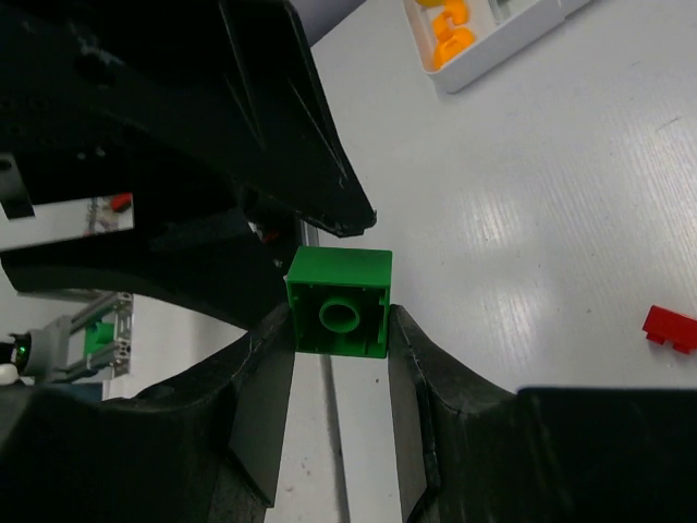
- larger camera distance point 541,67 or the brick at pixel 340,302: point 541,67
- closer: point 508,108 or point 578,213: point 578,213
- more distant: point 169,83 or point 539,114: point 539,114
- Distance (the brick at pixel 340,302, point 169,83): 3.1 inches
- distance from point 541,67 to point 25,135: 16.7 inches
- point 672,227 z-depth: 12.5 inches
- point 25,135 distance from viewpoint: 5.4 inches
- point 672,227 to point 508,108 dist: 7.4 inches
